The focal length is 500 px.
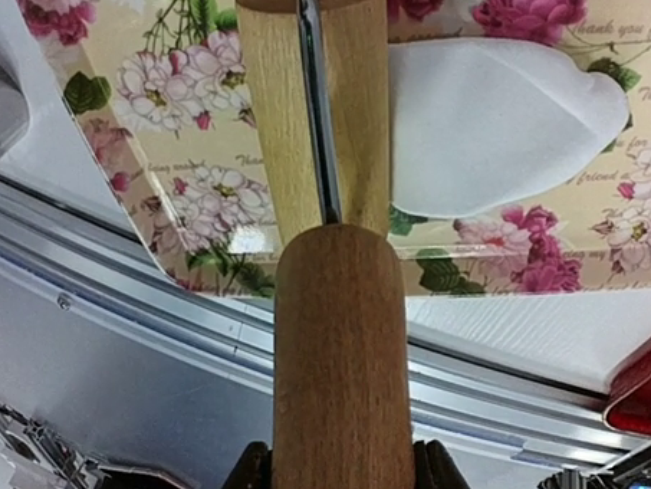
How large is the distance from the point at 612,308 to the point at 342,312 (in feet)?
0.610

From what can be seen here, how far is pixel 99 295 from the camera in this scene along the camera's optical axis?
0.945ft

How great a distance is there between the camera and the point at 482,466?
1.134 feet

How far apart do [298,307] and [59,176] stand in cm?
20.1

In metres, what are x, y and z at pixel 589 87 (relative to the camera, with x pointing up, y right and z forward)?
(0.051, 0.086, 0.140)

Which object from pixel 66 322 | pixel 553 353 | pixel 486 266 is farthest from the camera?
pixel 66 322

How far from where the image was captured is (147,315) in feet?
0.948

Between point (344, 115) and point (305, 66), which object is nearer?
point (305, 66)

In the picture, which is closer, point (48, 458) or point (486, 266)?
point (486, 266)

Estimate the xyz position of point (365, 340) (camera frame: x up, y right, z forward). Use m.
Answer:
(-0.018, 0.007, 0.092)

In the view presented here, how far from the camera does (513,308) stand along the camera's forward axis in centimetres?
23.1

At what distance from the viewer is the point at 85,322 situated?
12.65 inches

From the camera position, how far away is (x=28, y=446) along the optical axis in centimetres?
67.3

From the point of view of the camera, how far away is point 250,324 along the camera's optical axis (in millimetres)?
270

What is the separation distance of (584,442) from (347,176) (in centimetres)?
27.9

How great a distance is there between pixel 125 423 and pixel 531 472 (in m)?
0.384

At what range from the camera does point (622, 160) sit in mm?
159
